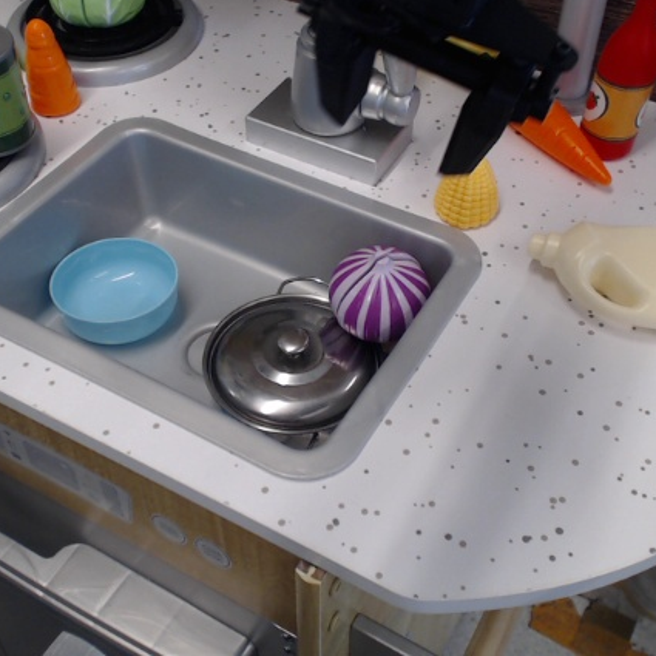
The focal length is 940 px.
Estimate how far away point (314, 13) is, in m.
0.348
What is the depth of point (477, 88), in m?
0.327
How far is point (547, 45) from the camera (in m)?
0.317
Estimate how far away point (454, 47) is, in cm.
33.7
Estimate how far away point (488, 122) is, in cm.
33.3
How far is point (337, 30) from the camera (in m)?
0.336
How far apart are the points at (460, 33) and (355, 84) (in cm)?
6.8
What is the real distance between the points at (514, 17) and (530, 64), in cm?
1.7
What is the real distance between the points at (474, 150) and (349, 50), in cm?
5.9
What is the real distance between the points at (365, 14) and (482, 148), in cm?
6.5
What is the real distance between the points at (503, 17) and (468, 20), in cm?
1.7
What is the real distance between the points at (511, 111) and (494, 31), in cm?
3.2
